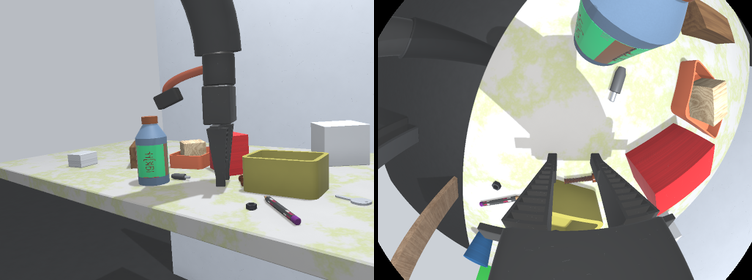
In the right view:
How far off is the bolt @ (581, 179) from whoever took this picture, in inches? 6.5
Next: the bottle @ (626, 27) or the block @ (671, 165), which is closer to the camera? bottle
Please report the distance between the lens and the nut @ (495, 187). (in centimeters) 17.9
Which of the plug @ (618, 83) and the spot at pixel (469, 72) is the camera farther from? spot at pixel (469, 72)
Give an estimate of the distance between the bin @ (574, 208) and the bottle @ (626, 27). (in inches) 6.4
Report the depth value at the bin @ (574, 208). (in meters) 0.138
